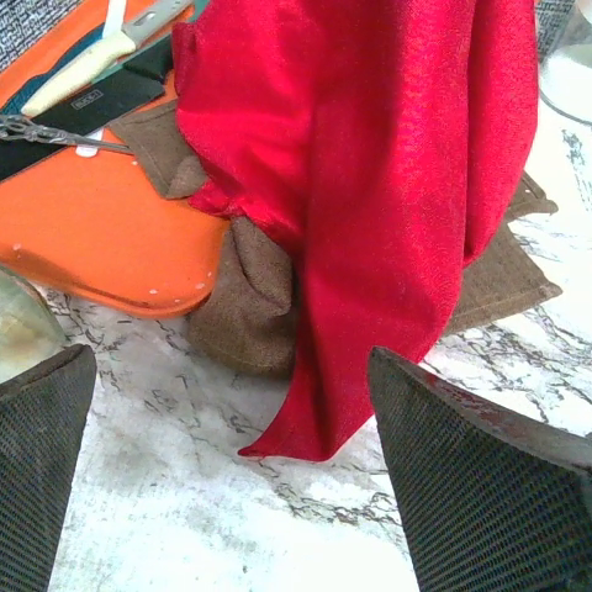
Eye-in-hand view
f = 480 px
Input: Does the end effector need a leftward or rightward shift to align with the red cloth at (366,128)?
a. right
b. left
Output: a
